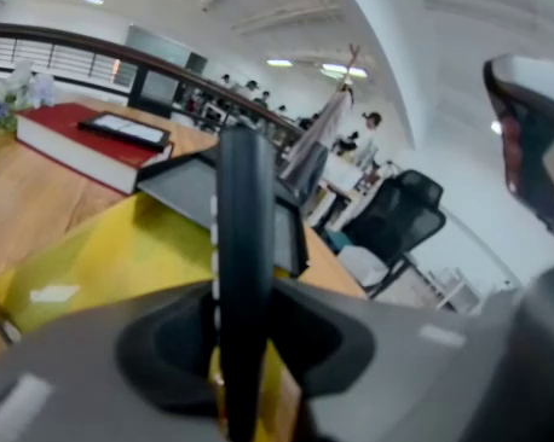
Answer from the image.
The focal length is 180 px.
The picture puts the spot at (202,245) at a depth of 0.22 meters.
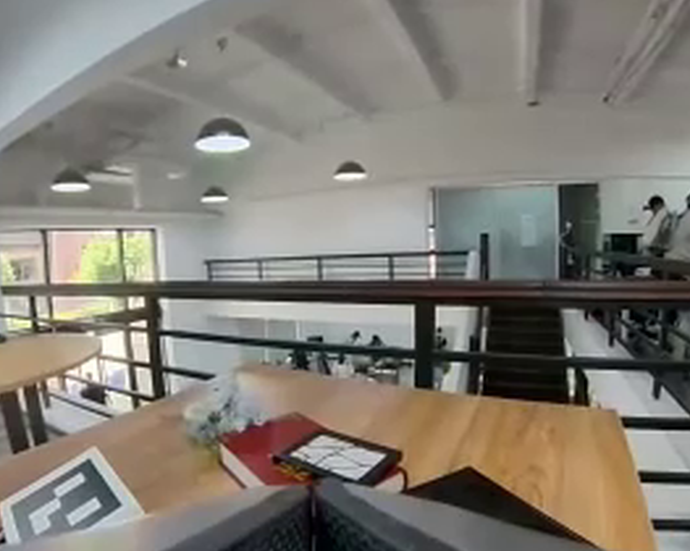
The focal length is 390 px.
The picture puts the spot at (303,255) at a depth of 7.18 meters.
